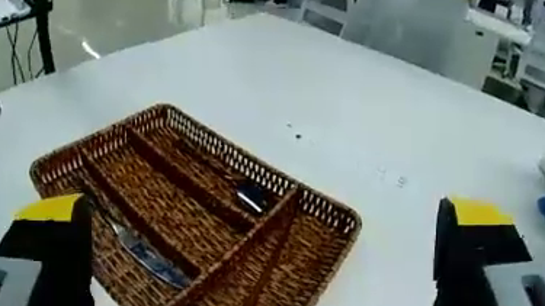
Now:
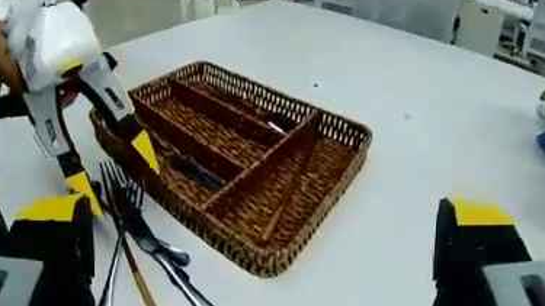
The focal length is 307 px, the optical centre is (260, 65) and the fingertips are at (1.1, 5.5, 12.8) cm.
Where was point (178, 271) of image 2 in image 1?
out of view
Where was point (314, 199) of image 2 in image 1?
[286, 300]
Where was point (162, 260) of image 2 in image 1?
out of view
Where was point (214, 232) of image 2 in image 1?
out of view
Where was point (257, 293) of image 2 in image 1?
out of view
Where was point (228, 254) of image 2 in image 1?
out of view
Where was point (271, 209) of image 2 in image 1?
out of view
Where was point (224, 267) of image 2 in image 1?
out of view
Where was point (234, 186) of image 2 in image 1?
[190, 290]
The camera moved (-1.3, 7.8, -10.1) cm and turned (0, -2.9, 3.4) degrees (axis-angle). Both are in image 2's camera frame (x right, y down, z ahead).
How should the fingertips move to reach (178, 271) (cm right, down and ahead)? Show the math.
Match in image 1: out of view, so can't triangulate
Estimated depth ~ 24.7 cm
Right of the camera ~ -8.2 cm
Down from the camera ~ 20.6 cm
Offset = (right, down, depth) - fingertips = (-8.2, 20.6, 24.7) - (1.1, 5.5, 12.8) = (-9.3, 15.1, 11.9) cm
Would the fingertips close on that exact spot? no
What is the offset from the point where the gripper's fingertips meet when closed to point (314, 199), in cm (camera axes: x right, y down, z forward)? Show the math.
Match in image 1: (286, 300)
Lens distortion: too large to triangulate
Estimated depth ~ 35.2 cm
Right of the camera ~ 6.7 cm
Down from the camera ~ 16.8 cm
Offset = (right, down, depth) - fingertips = (6.7, 16.8, 35.2) - (1.1, 5.5, 12.8) = (5.6, 11.3, 22.4) cm
Would the fingertips close on that exact spot? no
